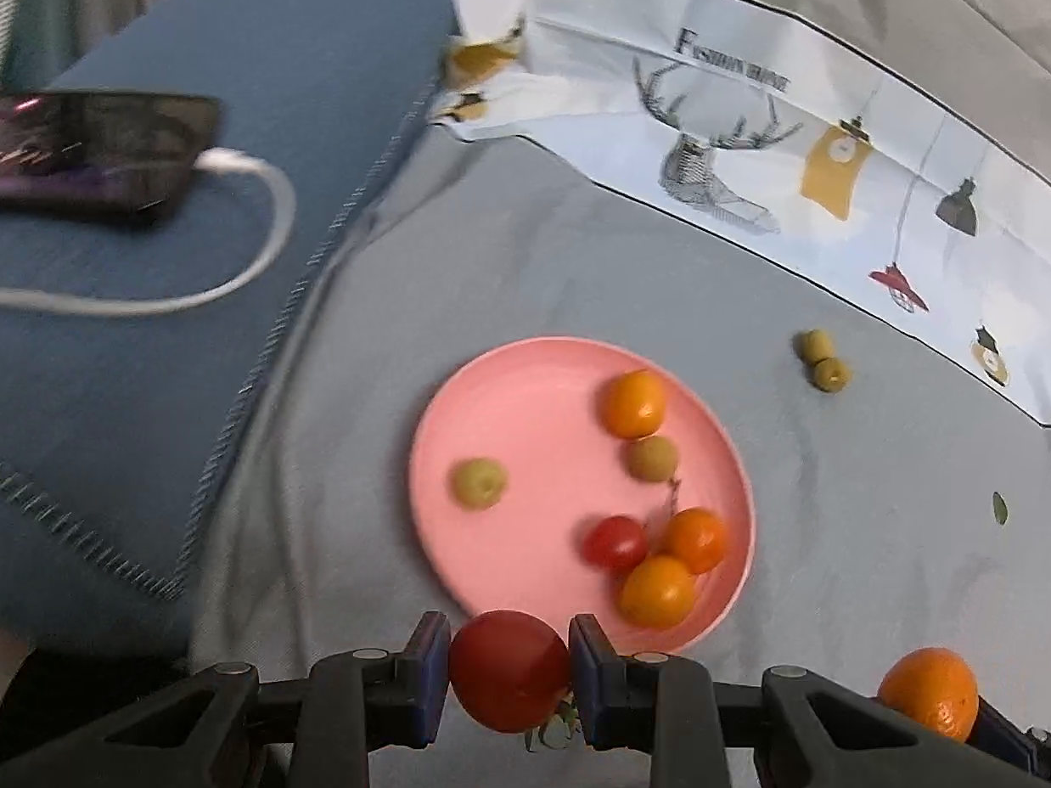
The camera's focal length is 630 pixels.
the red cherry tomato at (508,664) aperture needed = 1.1 inches
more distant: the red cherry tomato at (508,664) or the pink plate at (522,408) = the pink plate
